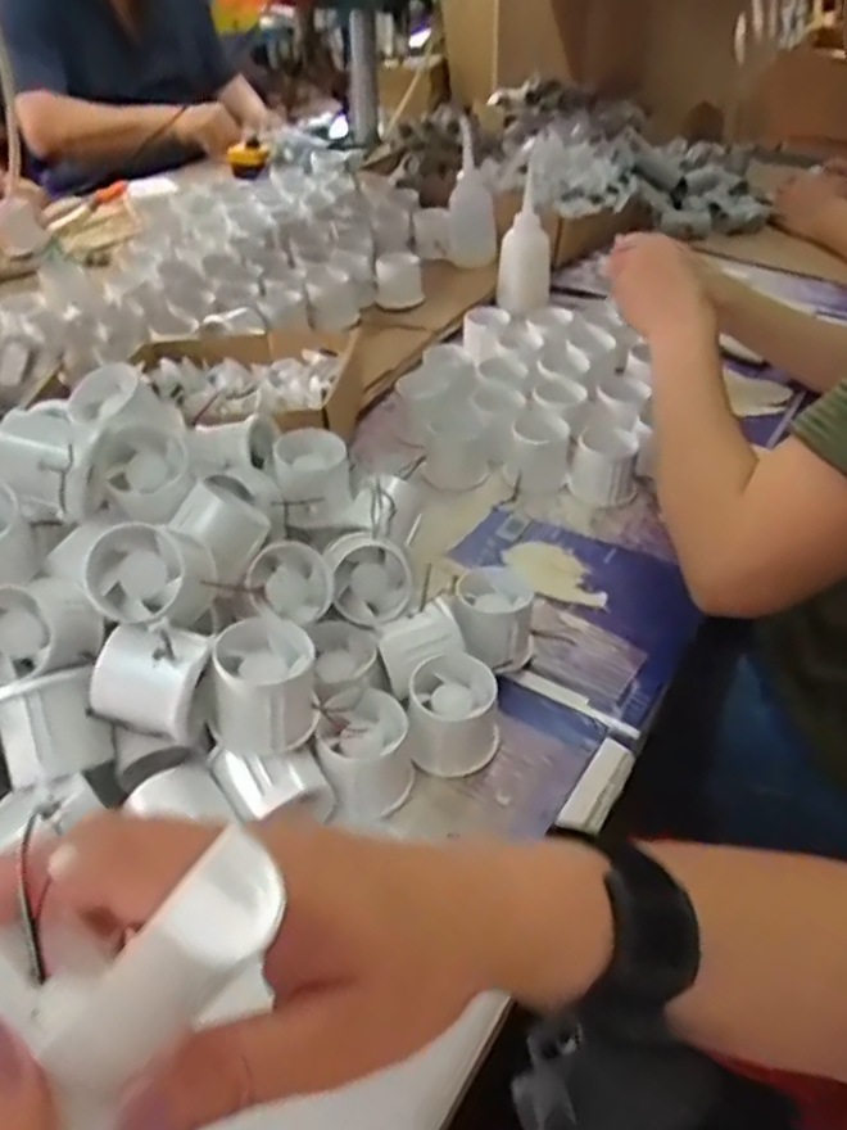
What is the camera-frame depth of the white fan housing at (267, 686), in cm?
42.1
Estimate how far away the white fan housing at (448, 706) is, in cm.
47.5
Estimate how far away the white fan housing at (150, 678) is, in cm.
41.2
